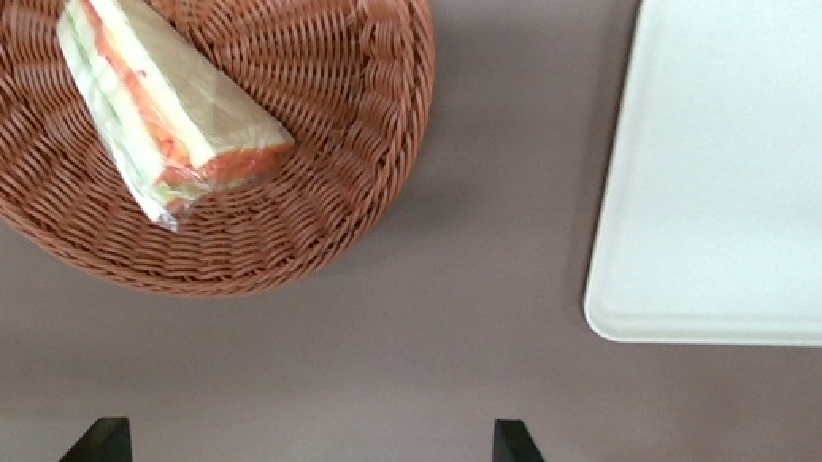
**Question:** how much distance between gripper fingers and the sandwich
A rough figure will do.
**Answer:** 8 inches

